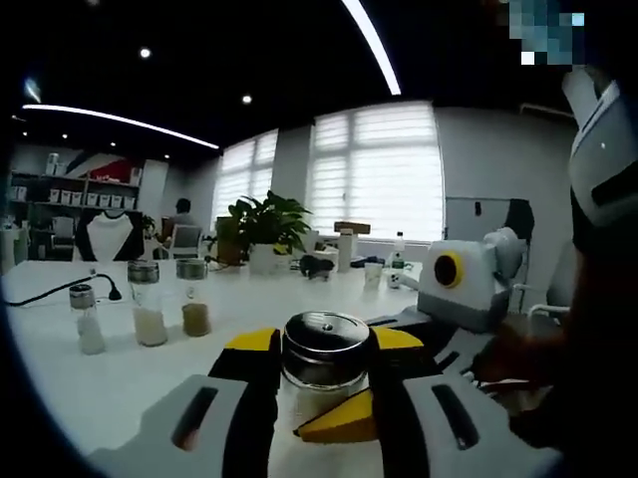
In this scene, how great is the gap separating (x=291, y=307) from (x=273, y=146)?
3183 millimetres

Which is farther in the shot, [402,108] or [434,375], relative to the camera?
[402,108]

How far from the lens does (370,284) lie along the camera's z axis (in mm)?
729

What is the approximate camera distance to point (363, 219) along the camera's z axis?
93.89 inches

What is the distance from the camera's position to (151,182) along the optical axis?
3.461m

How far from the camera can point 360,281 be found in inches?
34.21

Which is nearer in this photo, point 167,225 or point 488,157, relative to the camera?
point 488,157

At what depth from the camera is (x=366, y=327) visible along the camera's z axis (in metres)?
0.104

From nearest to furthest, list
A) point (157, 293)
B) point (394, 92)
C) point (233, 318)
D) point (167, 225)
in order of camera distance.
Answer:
point (157, 293)
point (233, 318)
point (394, 92)
point (167, 225)

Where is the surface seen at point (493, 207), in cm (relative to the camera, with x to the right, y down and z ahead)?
(155.6, -27.1, 146.1)

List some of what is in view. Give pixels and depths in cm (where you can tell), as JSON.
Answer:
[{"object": "black cable", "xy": [60, 289]}, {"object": "seasoning bottle", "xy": [324, 363], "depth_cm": 8.3}, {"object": "potted plant", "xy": [261, 224], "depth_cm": 87.8}, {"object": "white table", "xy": [120, 383]}]

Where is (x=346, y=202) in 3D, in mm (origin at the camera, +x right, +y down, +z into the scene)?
(251, -414, 2493)

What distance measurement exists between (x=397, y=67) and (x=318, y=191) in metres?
1.917

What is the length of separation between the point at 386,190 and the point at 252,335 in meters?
2.351

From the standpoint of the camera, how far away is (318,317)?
0.113 m

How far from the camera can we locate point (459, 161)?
69.72 inches

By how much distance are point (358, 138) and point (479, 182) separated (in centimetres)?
155.7

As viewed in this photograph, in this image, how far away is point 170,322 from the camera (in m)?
0.289
